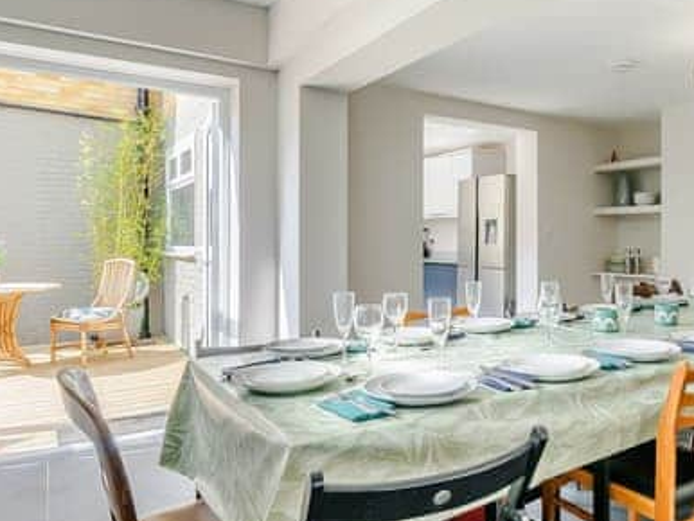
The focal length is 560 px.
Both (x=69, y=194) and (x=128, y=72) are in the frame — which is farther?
(x=69, y=194)

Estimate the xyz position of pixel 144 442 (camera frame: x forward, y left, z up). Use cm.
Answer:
(325, 109, -99)

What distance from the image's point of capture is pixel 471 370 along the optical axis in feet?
5.40

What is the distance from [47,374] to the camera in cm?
486

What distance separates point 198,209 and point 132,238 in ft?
7.95

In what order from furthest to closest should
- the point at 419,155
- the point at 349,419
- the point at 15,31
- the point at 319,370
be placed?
the point at 419,155, the point at 15,31, the point at 319,370, the point at 349,419

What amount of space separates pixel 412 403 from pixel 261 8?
279 centimetres

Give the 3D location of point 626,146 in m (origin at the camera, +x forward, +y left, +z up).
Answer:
(5.73, -3.00, 1.22)

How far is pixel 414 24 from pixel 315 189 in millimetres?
1284

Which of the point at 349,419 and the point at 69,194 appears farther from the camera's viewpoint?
the point at 69,194

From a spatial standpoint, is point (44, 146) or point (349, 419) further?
point (44, 146)

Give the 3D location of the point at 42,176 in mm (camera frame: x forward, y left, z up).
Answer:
(6132, 3143, 887)

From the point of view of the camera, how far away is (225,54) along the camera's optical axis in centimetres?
326

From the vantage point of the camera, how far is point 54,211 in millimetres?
6188

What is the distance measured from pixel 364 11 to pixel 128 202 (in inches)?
175

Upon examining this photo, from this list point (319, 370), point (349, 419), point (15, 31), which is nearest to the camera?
point (349, 419)

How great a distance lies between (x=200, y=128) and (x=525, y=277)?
3376mm

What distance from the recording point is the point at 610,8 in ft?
9.18

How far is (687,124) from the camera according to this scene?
465cm

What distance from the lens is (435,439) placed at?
1.25 m

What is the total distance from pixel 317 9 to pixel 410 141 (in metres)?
1.81

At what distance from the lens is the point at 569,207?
556cm

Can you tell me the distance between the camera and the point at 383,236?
4288 millimetres
